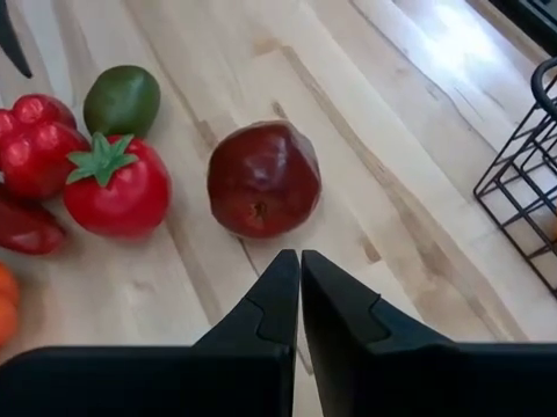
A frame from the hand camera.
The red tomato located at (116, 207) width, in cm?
about 6 cm
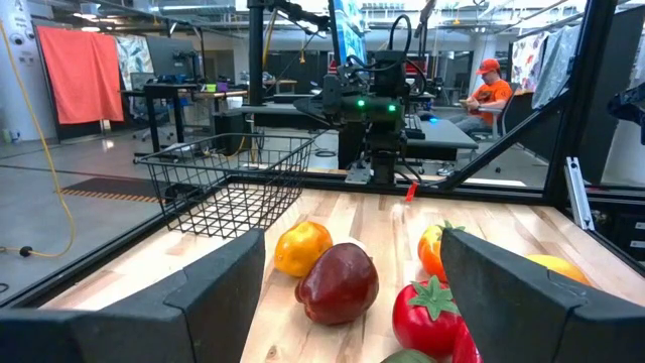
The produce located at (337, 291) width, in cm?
about 8 cm
